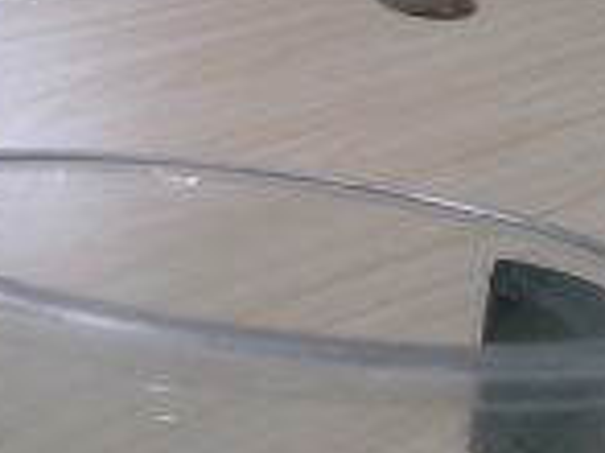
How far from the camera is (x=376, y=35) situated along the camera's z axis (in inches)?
15.95

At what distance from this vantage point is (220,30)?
0.385 metres

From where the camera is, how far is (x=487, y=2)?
0.454 metres

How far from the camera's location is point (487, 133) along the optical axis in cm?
35.1

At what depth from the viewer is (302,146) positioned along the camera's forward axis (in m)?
0.323

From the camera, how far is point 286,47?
0.382 m

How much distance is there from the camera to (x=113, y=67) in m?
0.345

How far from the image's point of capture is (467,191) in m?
0.317

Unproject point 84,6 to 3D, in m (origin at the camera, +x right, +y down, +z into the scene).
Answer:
(-0.096, -0.097, 0.385)

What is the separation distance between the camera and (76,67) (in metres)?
0.340

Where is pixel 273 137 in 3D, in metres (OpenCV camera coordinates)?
(-0.012, -0.031, 0.323)

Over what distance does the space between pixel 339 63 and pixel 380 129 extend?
50 mm

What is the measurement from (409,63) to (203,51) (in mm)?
85

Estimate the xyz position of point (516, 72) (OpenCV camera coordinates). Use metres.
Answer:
(0.085, -0.063, 0.395)
